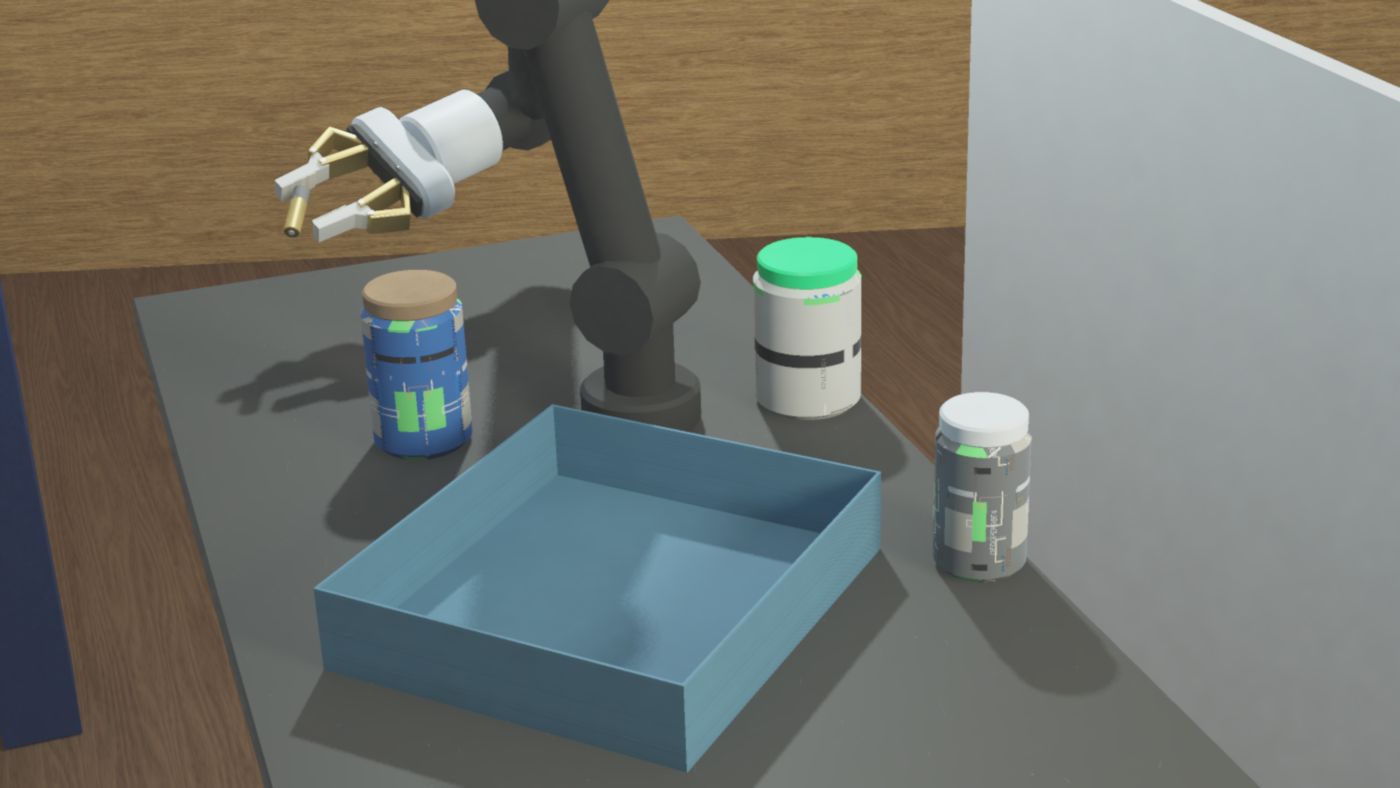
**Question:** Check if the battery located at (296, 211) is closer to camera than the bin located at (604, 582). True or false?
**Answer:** false

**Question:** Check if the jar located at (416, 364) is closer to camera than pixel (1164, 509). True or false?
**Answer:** true

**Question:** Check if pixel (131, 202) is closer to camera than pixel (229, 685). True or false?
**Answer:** false

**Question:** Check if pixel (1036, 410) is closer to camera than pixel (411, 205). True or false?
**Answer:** false

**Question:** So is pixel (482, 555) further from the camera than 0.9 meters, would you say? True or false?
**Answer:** true

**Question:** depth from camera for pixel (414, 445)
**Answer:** 1.65 meters

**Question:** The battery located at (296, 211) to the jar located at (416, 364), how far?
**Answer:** 0.25 meters

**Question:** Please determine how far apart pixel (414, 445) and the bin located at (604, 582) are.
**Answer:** 0.25 meters

